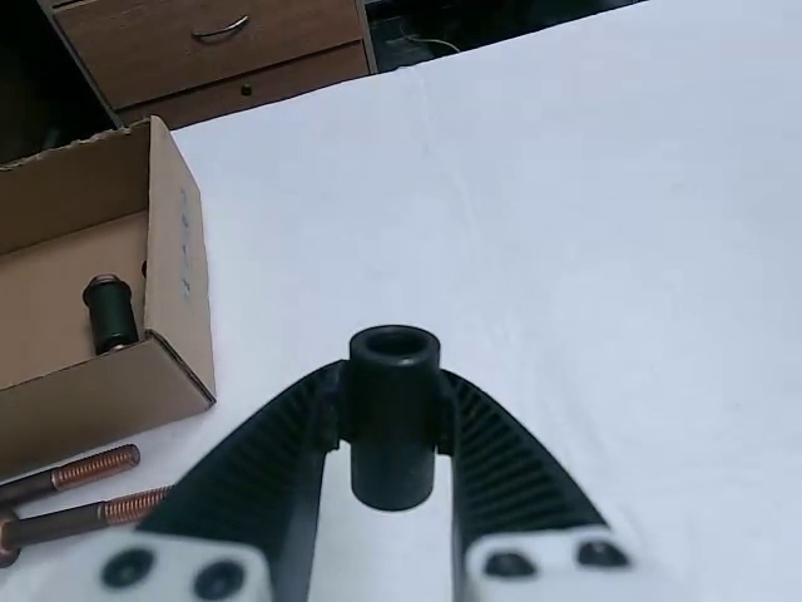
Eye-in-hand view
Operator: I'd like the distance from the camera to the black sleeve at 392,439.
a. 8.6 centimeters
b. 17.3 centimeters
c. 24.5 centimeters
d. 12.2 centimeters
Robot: d
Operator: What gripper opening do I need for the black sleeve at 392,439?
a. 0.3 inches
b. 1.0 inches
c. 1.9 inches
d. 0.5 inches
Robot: b
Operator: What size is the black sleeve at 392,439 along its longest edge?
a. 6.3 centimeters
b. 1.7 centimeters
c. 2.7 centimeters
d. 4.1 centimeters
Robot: d
